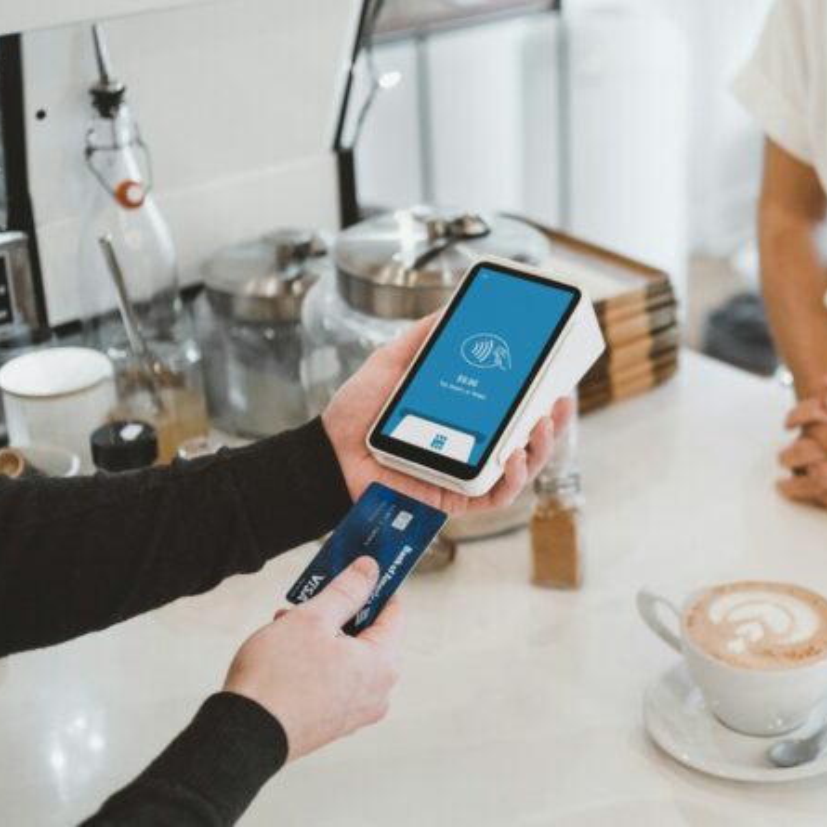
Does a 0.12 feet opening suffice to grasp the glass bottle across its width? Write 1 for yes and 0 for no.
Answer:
0
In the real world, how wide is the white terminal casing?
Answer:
~0.3 feet
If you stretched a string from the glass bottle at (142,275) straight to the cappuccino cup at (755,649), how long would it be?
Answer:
~2.0 feet
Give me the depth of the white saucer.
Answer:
~4.6 feet
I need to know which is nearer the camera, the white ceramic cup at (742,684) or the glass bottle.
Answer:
the white ceramic cup
